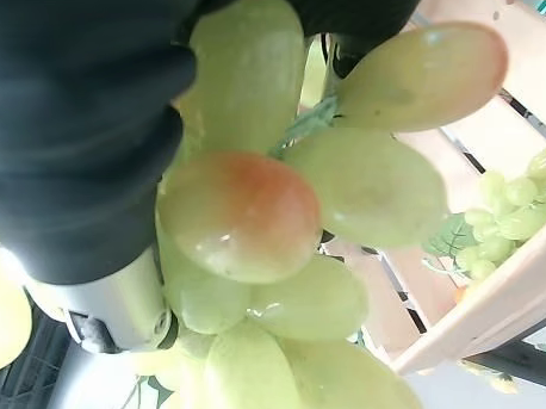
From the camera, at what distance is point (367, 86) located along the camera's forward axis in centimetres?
9.5

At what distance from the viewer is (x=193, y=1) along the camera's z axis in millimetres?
56

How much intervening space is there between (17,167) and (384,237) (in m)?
0.078

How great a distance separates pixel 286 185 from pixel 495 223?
0.301 metres

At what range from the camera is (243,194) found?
0.074 metres

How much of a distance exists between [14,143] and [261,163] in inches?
1.73

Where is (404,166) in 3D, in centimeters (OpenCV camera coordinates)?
(2.9, -0.8, 9.2)

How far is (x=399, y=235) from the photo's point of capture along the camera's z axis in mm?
94

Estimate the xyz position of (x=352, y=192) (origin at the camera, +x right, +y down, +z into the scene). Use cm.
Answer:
(1.8, -0.2, 9.0)

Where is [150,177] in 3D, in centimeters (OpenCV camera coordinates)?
(-2.0, -0.5, 6.0)

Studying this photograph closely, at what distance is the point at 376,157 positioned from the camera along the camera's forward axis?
3.60 inches

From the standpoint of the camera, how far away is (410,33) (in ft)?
0.301

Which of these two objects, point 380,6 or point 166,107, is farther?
point 380,6

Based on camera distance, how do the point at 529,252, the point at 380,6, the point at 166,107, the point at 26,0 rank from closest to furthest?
the point at 26,0 → the point at 166,107 → the point at 380,6 → the point at 529,252

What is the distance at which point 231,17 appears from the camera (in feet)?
0.250

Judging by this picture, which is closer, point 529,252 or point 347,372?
point 347,372

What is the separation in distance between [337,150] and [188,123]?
35 mm

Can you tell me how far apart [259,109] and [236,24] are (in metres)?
0.017

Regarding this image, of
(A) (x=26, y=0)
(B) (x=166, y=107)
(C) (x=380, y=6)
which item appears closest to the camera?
(A) (x=26, y=0)

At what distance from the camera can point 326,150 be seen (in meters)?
0.093

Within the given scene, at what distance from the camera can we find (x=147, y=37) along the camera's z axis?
0.052m

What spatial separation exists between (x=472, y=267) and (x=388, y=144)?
0.926 feet

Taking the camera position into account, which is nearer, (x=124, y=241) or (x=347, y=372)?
(x=124, y=241)
